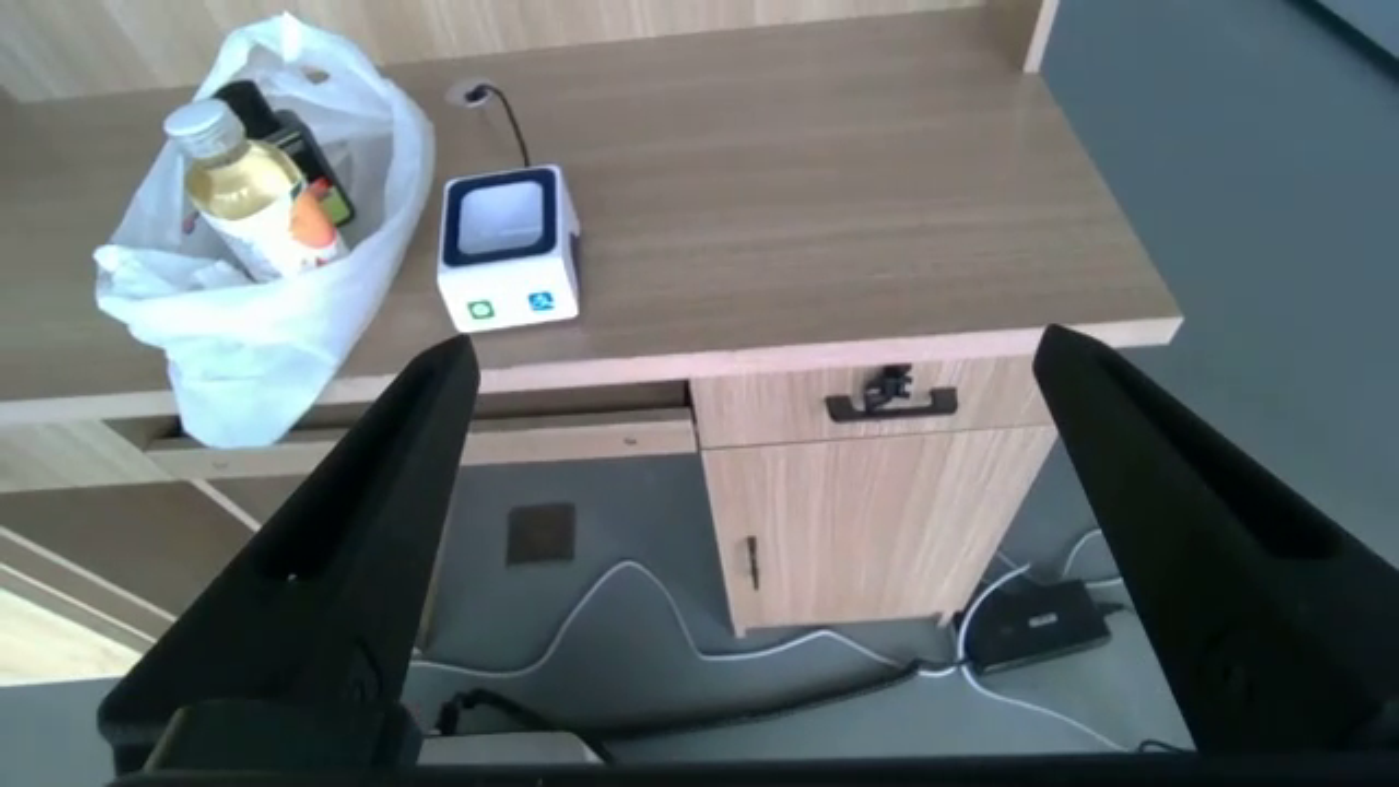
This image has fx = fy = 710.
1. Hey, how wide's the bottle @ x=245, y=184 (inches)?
2.6 in
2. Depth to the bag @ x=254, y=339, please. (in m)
0.484 m
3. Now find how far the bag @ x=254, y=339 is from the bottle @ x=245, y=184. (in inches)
4.1 in
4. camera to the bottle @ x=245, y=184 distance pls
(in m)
0.470 m
